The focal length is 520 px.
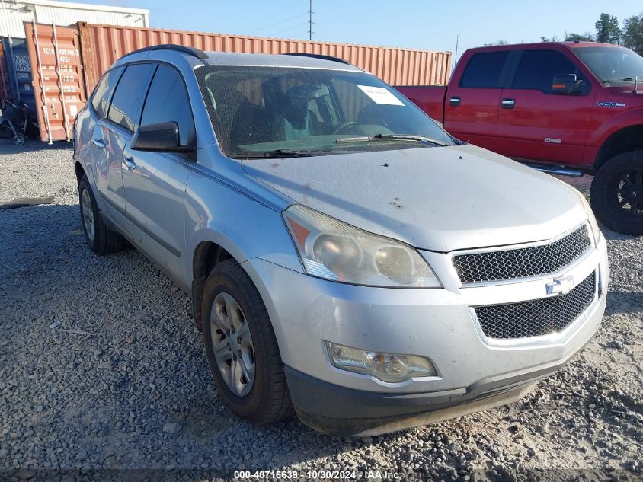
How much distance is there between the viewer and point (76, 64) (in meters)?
11.8

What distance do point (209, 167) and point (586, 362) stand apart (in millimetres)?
2499

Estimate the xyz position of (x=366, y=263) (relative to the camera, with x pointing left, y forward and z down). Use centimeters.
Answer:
(-18, 201, 9)

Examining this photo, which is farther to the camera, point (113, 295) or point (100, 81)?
point (100, 81)

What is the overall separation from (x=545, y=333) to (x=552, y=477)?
643 mm

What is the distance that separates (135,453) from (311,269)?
1.22 metres

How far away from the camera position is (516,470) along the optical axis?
2264 millimetres

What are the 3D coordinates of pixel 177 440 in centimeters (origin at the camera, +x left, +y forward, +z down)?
(67, 243, 93)

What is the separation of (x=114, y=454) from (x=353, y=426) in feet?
3.59

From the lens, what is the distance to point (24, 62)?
42.9ft

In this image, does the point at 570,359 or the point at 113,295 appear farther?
the point at 113,295

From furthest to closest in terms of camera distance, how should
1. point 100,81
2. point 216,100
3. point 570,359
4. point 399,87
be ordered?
point 399,87 > point 100,81 > point 216,100 > point 570,359

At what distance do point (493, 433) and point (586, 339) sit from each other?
63 centimetres

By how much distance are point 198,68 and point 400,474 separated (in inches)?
99.6

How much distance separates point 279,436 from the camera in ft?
8.09

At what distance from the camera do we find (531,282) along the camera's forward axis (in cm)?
209

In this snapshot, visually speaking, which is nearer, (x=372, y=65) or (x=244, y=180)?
(x=244, y=180)

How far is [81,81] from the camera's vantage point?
11949mm

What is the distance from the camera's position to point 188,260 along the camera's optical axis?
286 cm

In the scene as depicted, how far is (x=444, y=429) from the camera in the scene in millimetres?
2524

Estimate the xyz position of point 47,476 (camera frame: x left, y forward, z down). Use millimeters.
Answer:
(1168, 2214, 1004)

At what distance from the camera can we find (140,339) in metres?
3.38

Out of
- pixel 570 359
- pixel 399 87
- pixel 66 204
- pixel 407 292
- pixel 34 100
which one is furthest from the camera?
pixel 34 100
